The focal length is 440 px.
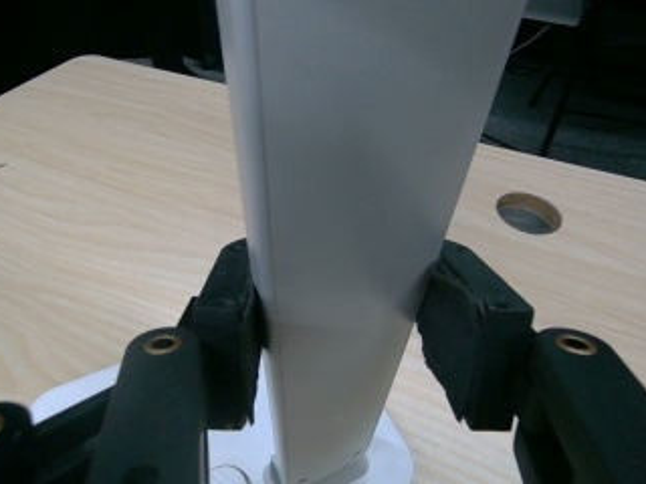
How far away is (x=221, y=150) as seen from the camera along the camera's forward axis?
15.92 inches

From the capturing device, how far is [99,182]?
0.367 meters

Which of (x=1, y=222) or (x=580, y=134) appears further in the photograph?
(x=580, y=134)

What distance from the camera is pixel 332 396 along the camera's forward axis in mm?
112

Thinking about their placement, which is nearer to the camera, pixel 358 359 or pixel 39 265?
pixel 358 359

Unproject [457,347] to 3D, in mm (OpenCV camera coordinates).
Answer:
(24, 19, 81)

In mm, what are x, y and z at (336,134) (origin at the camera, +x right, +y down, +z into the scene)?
(2, -15, 61)

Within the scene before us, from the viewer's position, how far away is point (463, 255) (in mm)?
93

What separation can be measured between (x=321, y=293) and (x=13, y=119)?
492 millimetres

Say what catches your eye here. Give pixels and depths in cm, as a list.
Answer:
- white post [350, 251]: 7.7 cm

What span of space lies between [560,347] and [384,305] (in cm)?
3.2

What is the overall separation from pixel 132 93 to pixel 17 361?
12.85 inches

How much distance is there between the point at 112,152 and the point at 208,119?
10.0 cm

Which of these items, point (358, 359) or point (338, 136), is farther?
point (358, 359)

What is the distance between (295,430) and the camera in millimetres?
122

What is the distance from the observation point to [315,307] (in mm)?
84

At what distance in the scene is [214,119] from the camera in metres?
0.441

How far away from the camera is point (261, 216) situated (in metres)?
0.068
